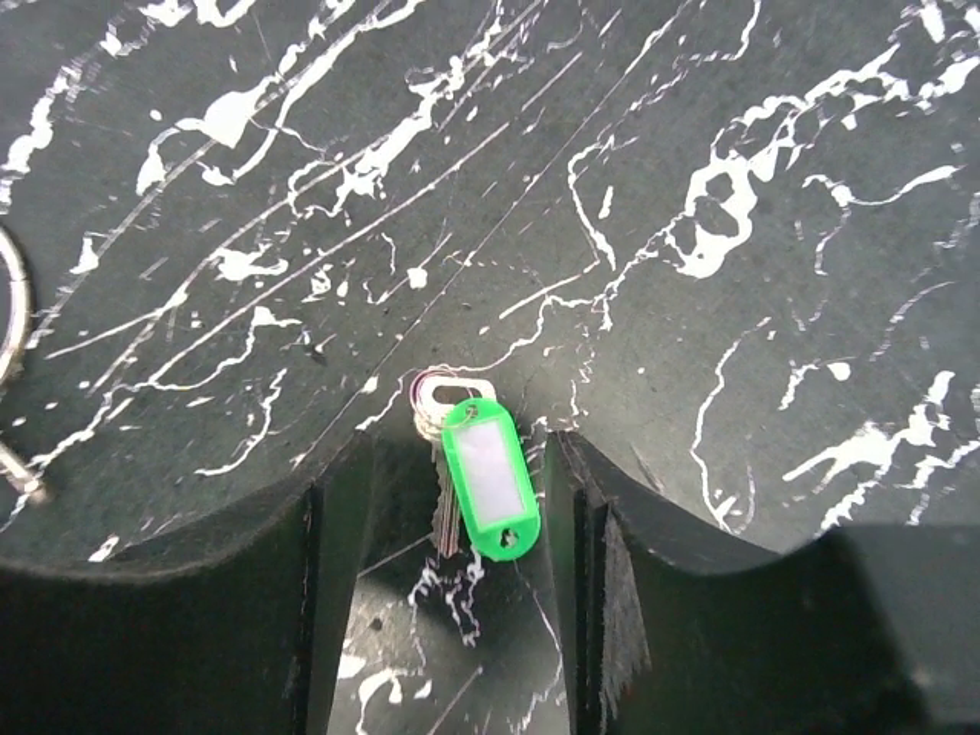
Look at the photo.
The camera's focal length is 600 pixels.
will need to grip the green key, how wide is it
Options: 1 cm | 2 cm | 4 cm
2 cm
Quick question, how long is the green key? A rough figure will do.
5 cm
